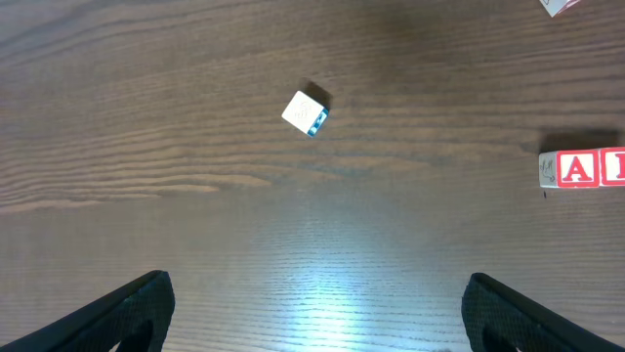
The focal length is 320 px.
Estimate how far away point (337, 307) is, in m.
0.321
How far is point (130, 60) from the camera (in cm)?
37.4
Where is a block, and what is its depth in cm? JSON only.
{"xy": [305, 113], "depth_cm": 29.7}
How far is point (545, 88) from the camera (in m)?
0.281
